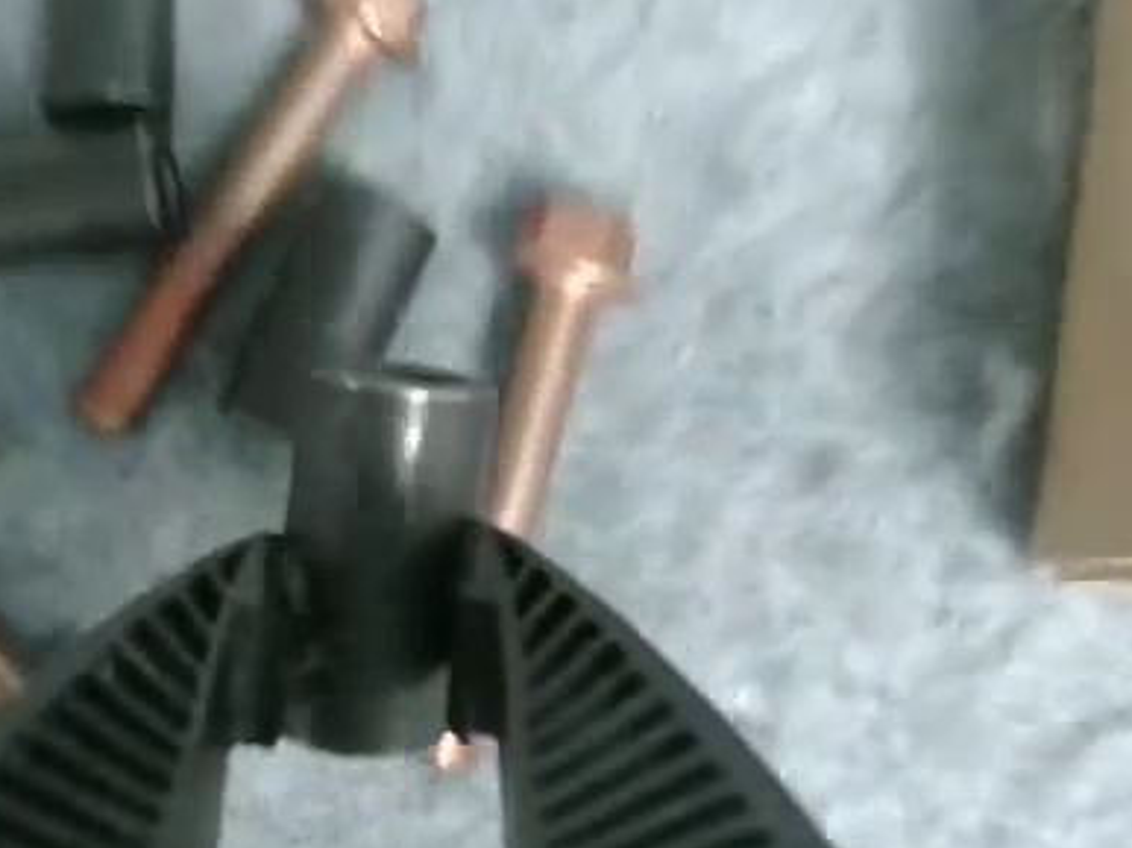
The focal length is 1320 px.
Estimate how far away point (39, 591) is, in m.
0.18
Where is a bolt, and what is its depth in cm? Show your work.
Pixel: (576, 247)
Edge pixels: (548, 492), (581, 197)
Size in pixels = √((581 - 548)² + (492 - 197)²) = 297 px
Real size ≈ 4.0 cm
Distance from the camera = focal length × real size / size in pixels = 1320 × 4.0 / 297 = 17.8 cm
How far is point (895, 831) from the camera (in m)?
0.17
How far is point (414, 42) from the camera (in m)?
0.18
